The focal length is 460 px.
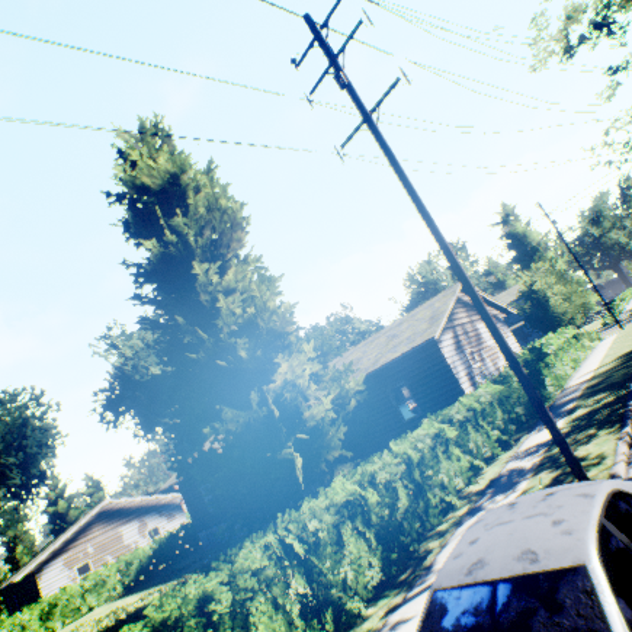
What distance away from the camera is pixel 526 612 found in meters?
3.08

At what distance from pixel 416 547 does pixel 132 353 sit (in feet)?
132

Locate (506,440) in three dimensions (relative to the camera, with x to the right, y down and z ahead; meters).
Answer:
(6.47, 4.24, 15.81)

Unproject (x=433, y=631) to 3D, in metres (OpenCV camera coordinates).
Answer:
(0.89, 2.37, 3.46)

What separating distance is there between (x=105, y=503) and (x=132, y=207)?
74.5 ft

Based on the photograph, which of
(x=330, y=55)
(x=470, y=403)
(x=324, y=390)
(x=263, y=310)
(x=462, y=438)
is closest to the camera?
(x=330, y=55)

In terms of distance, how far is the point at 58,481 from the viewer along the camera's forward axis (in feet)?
186

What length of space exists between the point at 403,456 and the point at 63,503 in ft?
190

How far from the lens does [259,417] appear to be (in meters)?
16.8

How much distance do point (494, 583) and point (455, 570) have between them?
0.46 metres

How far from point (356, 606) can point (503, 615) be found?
5193 millimetres

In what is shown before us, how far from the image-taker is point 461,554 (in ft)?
13.2

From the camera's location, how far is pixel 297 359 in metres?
19.5

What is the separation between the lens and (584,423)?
13194mm

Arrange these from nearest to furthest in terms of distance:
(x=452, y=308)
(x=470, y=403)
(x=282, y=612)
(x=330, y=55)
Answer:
(x=282, y=612), (x=330, y=55), (x=470, y=403), (x=452, y=308)

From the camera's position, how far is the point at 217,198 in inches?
787

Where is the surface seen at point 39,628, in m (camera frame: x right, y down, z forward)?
(-14.88, 16.80, 24.50)

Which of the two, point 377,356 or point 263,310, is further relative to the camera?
point 377,356

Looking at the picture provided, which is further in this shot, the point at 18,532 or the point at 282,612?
the point at 18,532

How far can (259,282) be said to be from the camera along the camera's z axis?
2031 cm

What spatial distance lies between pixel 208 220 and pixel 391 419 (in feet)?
39.8

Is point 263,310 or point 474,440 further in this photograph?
point 263,310

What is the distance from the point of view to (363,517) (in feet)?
29.5
